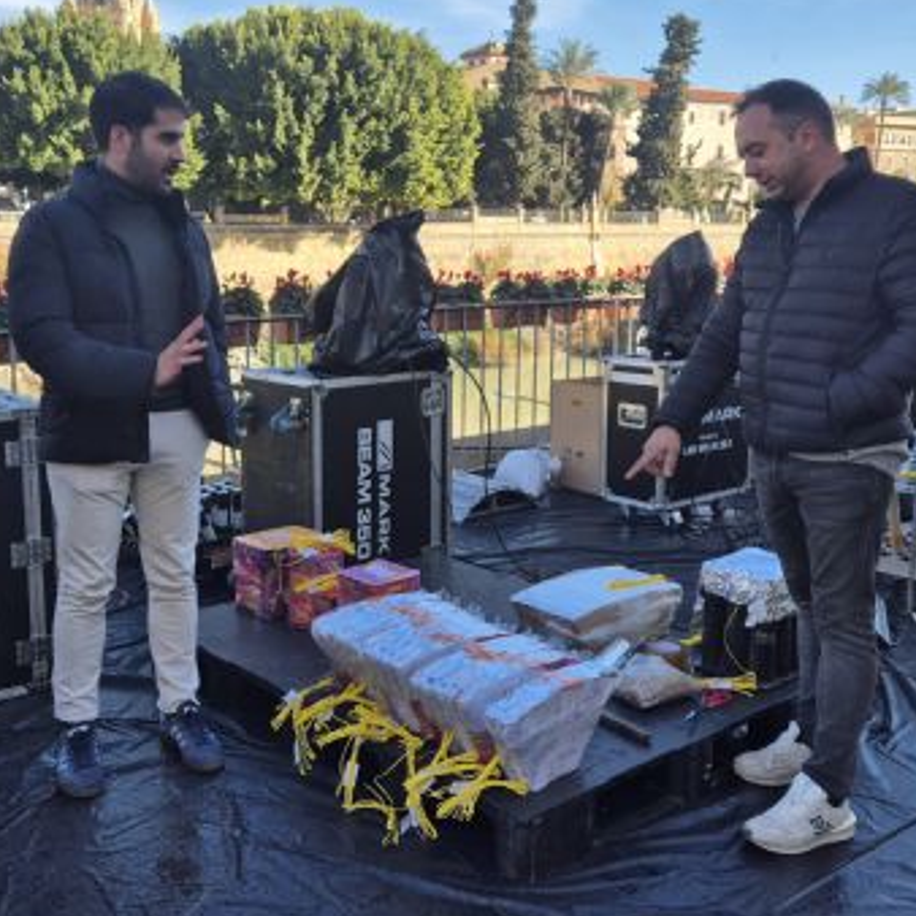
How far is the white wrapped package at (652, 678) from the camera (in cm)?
294.1
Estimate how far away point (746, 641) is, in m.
3.10
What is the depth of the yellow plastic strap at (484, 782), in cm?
244.3
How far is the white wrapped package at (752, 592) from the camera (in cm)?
311.1
